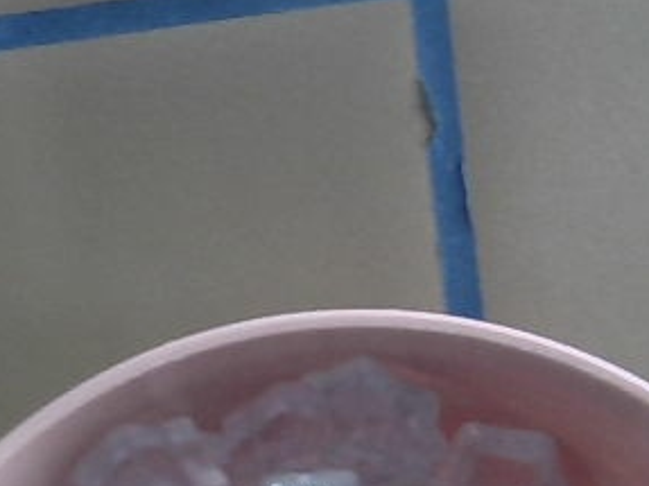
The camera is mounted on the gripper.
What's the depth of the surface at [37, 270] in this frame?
10.7 in
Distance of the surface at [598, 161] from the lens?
11.4 in
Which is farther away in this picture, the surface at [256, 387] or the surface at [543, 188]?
the surface at [543, 188]
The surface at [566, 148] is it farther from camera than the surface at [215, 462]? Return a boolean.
true
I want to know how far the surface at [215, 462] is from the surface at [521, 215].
4.3 in
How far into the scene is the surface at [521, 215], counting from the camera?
11.2 in
